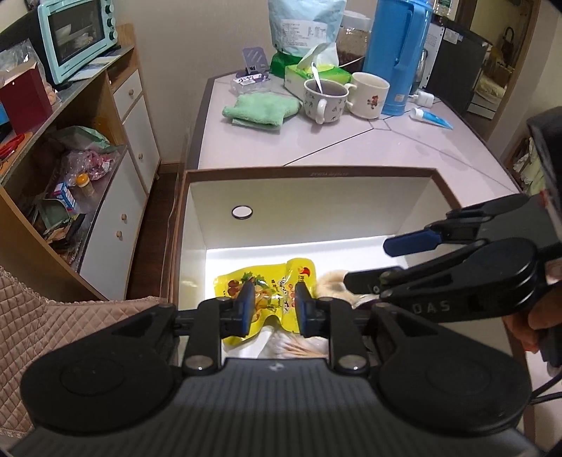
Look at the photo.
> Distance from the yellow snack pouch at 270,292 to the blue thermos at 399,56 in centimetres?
52.5cm.
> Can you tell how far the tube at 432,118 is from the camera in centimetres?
53.0cm.
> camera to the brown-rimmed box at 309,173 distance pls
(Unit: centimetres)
21.7cm.
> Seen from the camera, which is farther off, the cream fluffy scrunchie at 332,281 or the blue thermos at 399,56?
The blue thermos.
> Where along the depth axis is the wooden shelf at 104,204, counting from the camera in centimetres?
73.5cm.
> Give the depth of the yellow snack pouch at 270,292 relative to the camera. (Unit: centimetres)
24.2cm.
